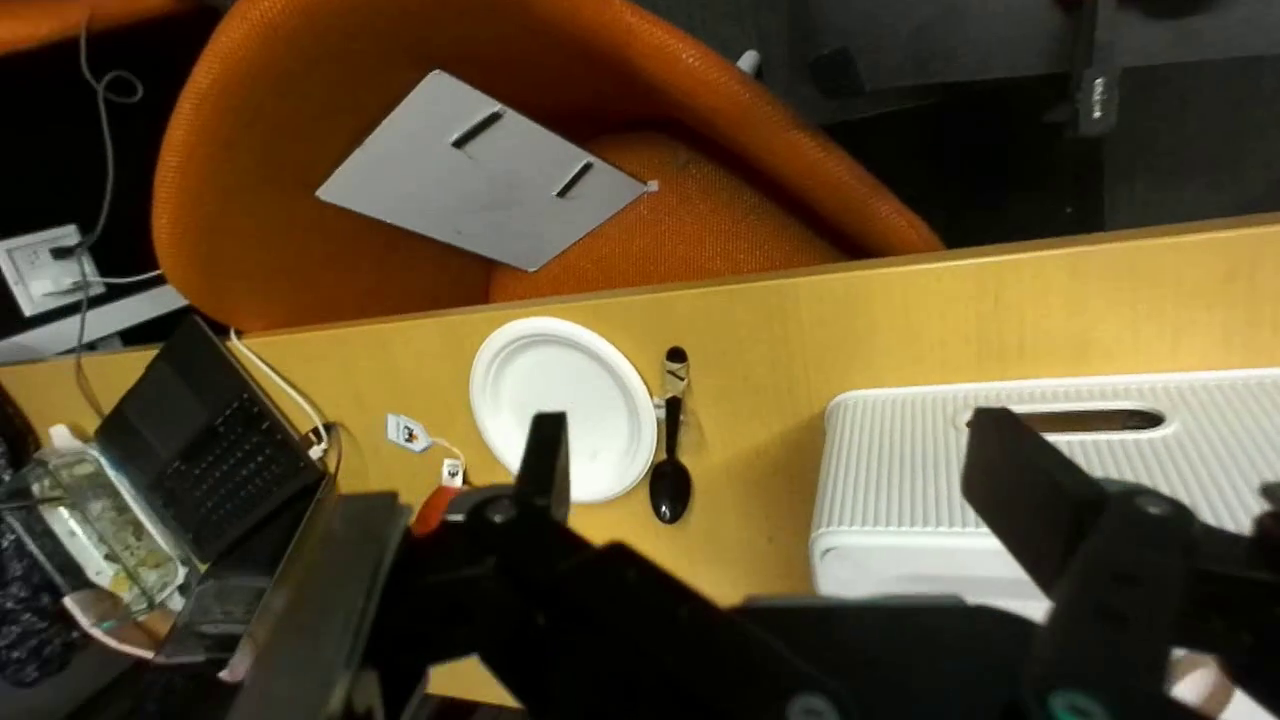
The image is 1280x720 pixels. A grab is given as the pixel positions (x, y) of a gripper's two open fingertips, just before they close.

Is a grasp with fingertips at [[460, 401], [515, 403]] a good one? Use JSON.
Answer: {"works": true}

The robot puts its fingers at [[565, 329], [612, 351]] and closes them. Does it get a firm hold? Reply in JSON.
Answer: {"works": false, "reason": "too_narrow"}

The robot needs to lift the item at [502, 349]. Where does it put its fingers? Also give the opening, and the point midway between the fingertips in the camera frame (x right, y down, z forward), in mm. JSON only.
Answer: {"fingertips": [[490, 321], [522, 357]], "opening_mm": 41, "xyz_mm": [-112, -19, 620]}

